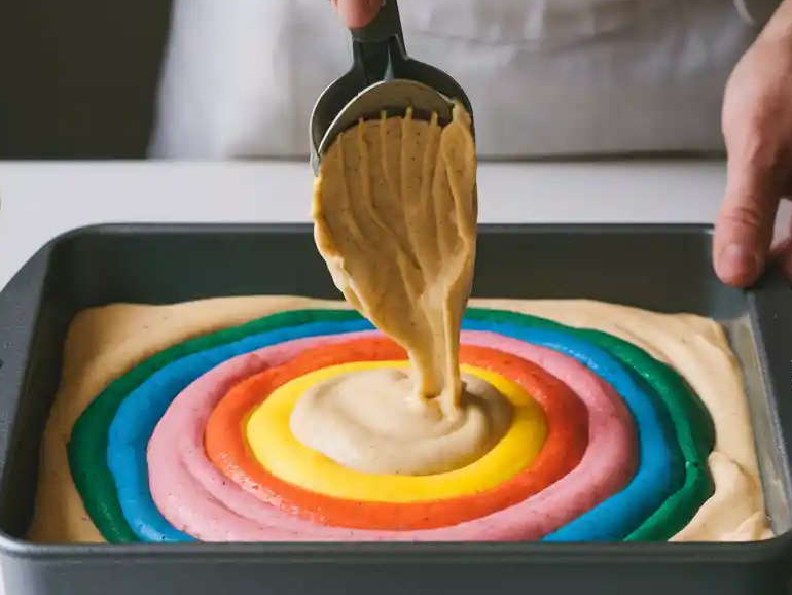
From end to end, how long is the orange batter ring at column 396, row 515 in centimeters? Return JSON. Answer: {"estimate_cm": 15.7}
How far is the yellow batter ring at column 389, row 485 from the rainbow batter swirl at column 283, row 486 in centimeters? Return JSON. Answer: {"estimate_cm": 4.2}
What is the length of the rainbow batter swirl at column 283, row 486 at its widest or tallest, whichever is longer in centimeters? Return JSON. Answer: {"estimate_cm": 26.5}
Looking at this picture, how long is the yellow batter ring at column 389, row 485 in centimeters? Return JSON. Answer: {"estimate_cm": 11.8}
